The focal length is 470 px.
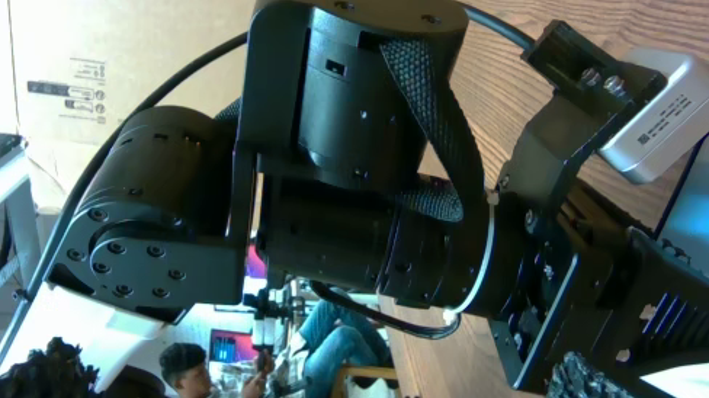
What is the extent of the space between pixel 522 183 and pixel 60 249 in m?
0.18

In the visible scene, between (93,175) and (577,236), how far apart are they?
181 mm

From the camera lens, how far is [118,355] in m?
0.22

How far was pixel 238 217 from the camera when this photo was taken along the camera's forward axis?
0.549ft

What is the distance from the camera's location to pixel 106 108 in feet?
2.69

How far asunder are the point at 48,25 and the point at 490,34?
0.71m

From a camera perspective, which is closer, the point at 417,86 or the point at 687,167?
the point at 417,86

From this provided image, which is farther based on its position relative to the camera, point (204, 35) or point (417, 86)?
point (204, 35)

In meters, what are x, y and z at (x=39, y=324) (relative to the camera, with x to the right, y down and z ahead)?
(-0.142, 0.057, 0.205)

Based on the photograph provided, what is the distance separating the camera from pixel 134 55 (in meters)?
0.79

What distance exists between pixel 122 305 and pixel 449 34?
0.15 metres

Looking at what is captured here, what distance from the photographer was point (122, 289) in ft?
0.58

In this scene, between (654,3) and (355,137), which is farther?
(654,3)

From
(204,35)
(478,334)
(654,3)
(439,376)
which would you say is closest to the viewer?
(654,3)

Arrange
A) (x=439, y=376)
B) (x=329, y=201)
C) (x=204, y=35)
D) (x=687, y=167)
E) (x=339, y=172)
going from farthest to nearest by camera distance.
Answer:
(x=204, y=35)
(x=439, y=376)
(x=687, y=167)
(x=329, y=201)
(x=339, y=172)

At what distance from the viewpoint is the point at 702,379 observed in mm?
235

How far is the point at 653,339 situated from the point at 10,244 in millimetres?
4156

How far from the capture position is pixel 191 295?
17.7 centimetres

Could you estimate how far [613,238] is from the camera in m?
0.17

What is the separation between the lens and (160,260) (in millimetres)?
164

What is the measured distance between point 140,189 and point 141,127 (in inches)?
1.56

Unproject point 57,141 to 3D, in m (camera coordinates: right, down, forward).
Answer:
(-0.544, -0.105, 0.833)

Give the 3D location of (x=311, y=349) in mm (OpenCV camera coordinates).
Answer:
(-211, 734, 2294)
